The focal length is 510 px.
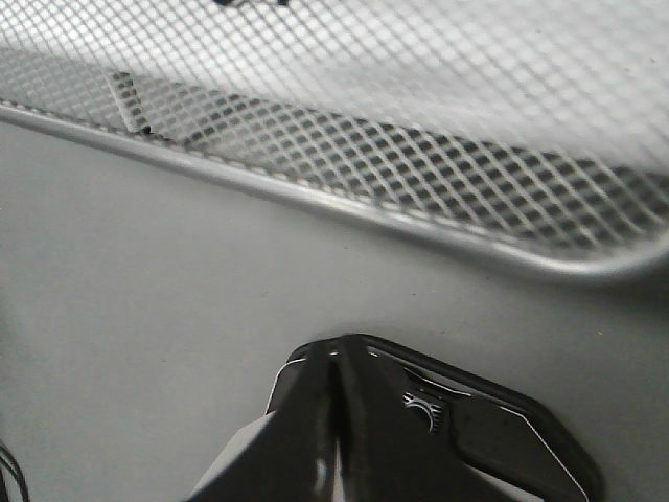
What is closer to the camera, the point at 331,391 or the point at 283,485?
the point at 283,485

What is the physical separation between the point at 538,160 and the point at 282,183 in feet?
0.361

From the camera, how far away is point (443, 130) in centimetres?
20.7

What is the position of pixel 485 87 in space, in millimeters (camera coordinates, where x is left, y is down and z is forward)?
(-59, -58, 199)

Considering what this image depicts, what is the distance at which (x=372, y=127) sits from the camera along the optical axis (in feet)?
0.741

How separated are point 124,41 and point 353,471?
0.263 m

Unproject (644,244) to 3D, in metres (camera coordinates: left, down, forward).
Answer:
(-0.114, 0.002, 0.189)

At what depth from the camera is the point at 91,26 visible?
0.276m

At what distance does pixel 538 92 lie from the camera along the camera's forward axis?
0.192 meters

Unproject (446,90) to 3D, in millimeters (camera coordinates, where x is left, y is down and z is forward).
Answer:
(-46, -59, 204)

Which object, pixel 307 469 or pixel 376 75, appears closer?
pixel 307 469

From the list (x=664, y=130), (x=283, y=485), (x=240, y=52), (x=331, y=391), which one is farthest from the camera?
(x=240, y=52)

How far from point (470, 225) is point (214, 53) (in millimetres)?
144

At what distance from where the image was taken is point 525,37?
0.194m

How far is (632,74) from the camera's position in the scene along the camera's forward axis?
0.593 feet

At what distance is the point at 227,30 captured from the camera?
24.6cm

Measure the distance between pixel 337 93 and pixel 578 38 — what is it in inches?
3.71

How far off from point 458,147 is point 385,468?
0.549 feet

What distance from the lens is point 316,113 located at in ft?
0.768

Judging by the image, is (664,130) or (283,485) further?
(664,130)

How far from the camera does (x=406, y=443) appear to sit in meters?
0.072

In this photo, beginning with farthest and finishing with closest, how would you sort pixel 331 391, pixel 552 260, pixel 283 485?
pixel 552 260
pixel 331 391
pixel 283 485

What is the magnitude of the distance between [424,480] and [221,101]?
222mm
